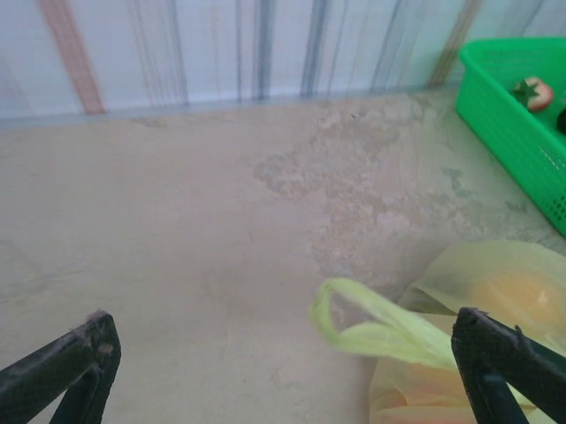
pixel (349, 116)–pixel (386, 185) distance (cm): 15.0
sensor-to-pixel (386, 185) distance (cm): 46.8
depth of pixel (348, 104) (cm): 57.4
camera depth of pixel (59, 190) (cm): 41.4
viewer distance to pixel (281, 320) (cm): 34.1
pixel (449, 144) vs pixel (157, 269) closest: pixel (157, 269)
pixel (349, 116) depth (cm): 55.5
